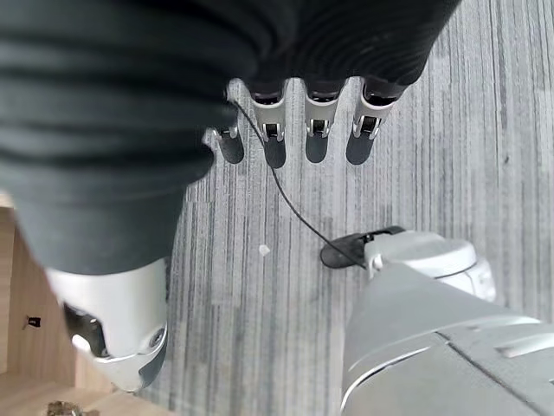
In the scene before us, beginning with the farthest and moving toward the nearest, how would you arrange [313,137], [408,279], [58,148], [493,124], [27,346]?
1. [27,346]
2. [493,124]
3. [408,279]
4. [313,137]
5. [58,148]

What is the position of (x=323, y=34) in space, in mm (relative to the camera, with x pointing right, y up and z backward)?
(14, 43, -63)

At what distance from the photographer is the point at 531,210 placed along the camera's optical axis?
53.6cm

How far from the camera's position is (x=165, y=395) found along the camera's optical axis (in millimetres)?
682

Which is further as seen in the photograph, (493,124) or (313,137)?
(493,124)

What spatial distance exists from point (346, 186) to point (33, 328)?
84.3 cm

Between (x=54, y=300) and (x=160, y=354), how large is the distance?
770 mm

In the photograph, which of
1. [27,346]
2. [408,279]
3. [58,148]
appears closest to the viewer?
[58,148]

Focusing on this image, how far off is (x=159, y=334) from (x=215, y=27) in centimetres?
8.7

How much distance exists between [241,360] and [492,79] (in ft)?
2.688

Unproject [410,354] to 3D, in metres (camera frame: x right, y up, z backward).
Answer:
(0.069, -0.062, -0.128)

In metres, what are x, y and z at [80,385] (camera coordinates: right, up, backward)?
(-0.427, -0.385, -0.645)

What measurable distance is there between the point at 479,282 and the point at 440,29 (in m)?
0.291

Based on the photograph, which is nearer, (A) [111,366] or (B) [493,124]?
(A) [111,366]

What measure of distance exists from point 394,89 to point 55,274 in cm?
12.3

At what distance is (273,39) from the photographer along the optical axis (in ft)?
0.199

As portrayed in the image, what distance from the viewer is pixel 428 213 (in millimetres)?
574

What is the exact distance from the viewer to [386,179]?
0.595 metres

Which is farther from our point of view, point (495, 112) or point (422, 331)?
point (495, 112)

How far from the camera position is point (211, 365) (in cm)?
66.2

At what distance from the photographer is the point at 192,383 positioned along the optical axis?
0.670m

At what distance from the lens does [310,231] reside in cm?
62.6

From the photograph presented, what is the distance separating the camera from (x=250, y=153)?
2.191ft
